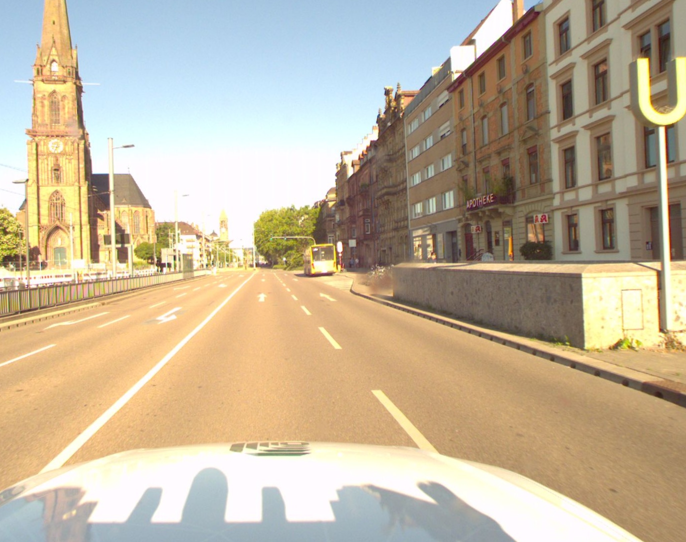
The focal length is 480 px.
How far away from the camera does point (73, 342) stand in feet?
33.1

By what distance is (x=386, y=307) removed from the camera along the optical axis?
17409mm

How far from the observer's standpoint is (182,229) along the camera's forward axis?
181ft

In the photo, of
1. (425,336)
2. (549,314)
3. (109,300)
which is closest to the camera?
(549,314)

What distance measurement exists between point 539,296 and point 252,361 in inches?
210

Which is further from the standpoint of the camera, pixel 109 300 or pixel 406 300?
pixel 109 300

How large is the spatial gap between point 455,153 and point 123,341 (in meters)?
36.5

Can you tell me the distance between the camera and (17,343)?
33.6ft

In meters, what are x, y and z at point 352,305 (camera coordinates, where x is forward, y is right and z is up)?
(17.99, 0.18, -1.24)

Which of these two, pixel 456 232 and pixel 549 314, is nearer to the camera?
pixel 549 314

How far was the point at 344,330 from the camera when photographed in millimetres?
11318

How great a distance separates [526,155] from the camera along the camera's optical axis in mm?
31280

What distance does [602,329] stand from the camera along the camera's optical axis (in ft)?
27.5

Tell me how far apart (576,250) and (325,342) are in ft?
72.2

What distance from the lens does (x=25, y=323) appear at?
1407cm

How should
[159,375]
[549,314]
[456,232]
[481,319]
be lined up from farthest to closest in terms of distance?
[456,232] > [481,319] > [549,314] > [159,375]

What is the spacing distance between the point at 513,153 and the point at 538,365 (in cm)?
2776

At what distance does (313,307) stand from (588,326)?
1005 centimetres

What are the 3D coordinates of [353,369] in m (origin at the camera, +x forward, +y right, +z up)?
(7.17, 0.08, -1.40)

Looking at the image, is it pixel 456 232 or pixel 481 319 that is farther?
pixel 456 232

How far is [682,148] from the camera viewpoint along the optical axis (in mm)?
20703

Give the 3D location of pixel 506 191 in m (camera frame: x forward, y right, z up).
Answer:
(32.82, 9.98, 5.00)

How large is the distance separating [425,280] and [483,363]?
786cm
